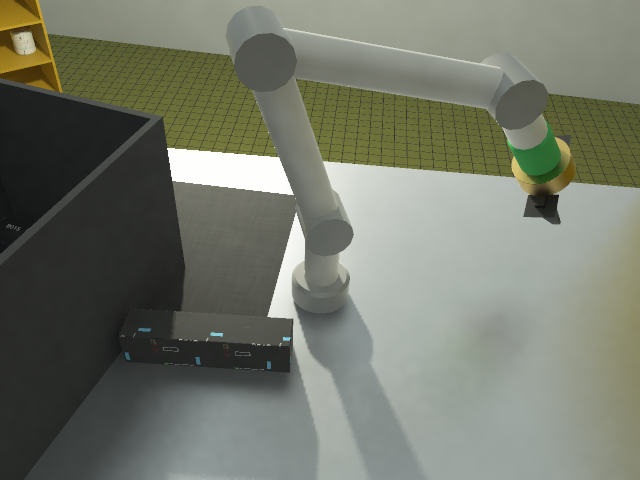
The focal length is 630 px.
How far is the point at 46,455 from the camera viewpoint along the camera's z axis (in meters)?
0.602

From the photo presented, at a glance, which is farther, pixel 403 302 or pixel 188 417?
pixel 403 302

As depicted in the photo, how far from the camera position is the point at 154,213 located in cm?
68.8

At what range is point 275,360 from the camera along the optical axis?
0.670 m

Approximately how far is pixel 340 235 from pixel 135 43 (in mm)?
2962

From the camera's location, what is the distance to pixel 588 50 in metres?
2.870

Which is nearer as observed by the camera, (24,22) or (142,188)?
(142,188)

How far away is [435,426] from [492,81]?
0.346 meters

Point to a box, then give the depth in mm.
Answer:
(207,340), 656 mm

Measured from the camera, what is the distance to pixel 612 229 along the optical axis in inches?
34.92

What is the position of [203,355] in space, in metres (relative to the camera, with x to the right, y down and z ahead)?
(-0.125, 0.124, 0.671)

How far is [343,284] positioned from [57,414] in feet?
1.090

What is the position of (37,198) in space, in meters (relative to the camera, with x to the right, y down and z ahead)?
(-0.361, -0.053, 0.801)

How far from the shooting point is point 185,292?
0.767 m

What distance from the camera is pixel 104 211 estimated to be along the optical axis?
596mm

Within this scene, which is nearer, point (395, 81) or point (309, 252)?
point (395, 81)

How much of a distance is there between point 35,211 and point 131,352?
274mm

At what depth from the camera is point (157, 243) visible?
2.335 ft
